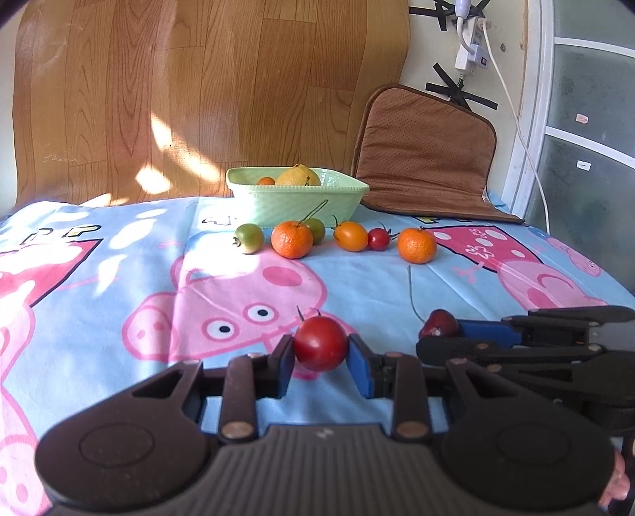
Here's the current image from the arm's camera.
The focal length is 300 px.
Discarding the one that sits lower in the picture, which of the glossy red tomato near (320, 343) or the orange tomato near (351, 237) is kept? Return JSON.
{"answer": "the orange tomato"}
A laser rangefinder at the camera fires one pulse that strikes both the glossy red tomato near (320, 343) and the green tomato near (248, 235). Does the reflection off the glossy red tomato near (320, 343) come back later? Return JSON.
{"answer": "no"}
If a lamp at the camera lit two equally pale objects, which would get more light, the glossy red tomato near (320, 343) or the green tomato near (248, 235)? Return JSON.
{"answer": "the glossy red tomato"}
